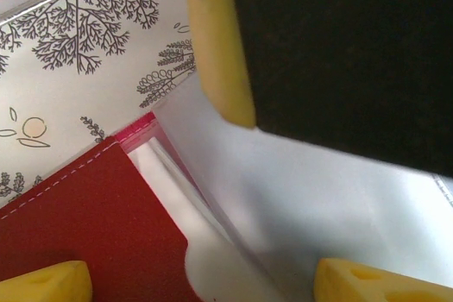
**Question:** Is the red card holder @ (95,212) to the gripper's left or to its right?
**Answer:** Left, I think.

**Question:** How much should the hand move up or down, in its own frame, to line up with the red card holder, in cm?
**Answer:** Should be 1.1 cm up.

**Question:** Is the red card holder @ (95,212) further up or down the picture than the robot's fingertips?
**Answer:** In the picture, the red card holder @ (95,212) appears further up.

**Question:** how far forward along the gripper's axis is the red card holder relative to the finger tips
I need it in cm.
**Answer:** 1.4 cm.

